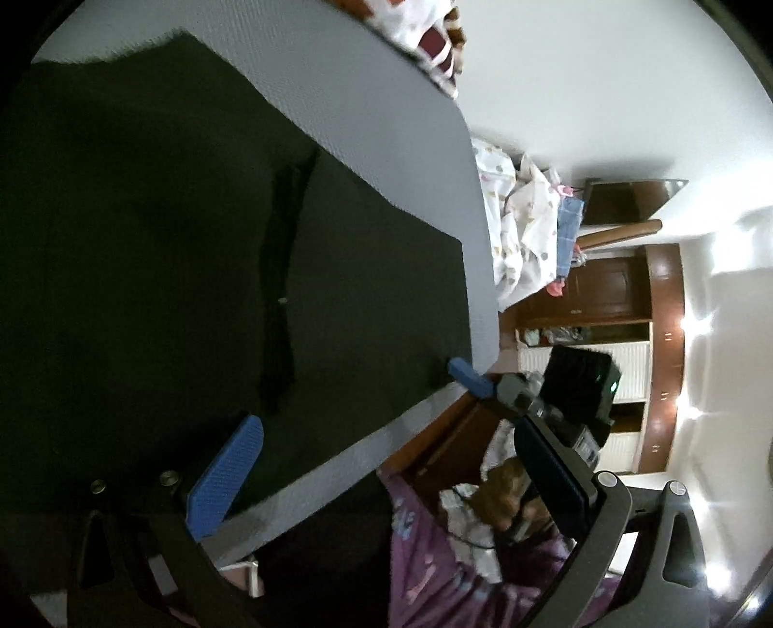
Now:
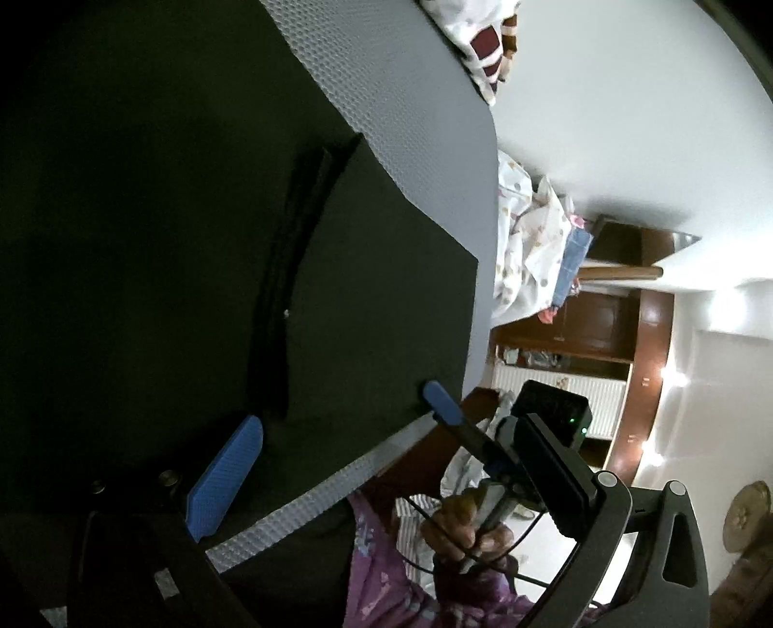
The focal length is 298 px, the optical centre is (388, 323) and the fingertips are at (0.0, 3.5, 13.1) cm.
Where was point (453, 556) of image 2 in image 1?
[499, 525]
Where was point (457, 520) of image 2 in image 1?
[501, 489]
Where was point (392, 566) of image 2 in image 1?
[435, 548]
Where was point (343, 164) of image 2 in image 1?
[308, 175]
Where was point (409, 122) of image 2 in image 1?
[373, 128]
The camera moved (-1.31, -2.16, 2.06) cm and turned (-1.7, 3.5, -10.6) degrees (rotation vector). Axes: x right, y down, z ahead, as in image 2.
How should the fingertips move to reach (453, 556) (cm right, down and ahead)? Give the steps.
Match in image 1: (499, 525)
Lens distortion: too large to triangulate
Depth by eye ~ 20.8 cm
Right of the camera ~ 6.0 cm
Down from the camera ~ 21.5 cm
Offset = (right, down, depth) - fingertips = (6.0, 21.5, 20.8) - (0.0, 3.5, 13.1) = (6.0, 18.0, 7.7) cm
Would the fingertips close on that exact spot? no
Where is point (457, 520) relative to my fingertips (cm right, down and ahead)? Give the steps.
Match in image 1: (501, 489)
Lens distortion: too large to triangulate
Depth by eye ~ 21.2 cm
Right of the camera ~ 6.0 cm
Down from the camera ~ 17.1 cm
Offset = (right, down, depth) - fingertips = (6.0, 17.1, 21.2) - (0.0, 3.5, 13.1) = (6.0, 13.6, 8.1) cm
Would the fingertips close on that exact spot? no
